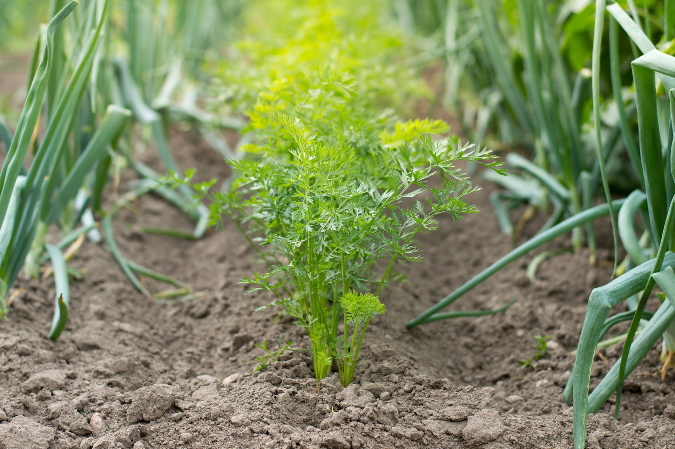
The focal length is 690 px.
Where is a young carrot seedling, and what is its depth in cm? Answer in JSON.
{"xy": [337, 206], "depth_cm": 56.3}
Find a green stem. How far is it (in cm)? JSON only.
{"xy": [392, 262], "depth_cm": 58.1}
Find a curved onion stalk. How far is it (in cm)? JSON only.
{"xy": [515, 256], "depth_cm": 65.4}
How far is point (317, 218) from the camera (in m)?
0.544
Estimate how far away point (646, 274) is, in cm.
55.5
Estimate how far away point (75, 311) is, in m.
0.728
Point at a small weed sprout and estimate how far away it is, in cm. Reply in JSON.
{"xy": [272, 354], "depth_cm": 58.1}
